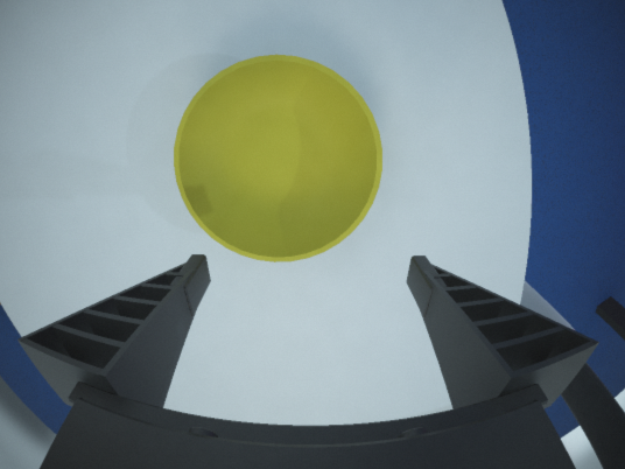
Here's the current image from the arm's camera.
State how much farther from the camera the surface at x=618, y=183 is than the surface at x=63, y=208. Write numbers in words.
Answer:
twenty-three inches
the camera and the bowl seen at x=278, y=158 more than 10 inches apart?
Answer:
nope
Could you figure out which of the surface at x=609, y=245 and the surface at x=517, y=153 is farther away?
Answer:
the surface at x=609, y=245
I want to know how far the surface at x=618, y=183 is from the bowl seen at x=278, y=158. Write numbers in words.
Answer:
sixty-four inches
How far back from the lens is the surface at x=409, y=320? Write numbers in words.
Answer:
eight inches
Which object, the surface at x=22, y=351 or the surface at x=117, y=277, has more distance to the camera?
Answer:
the surface at x=22, y=351
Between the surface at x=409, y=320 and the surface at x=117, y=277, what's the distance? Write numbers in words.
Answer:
nine inches
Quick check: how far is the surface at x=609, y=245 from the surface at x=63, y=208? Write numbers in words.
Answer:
seventy-five inches
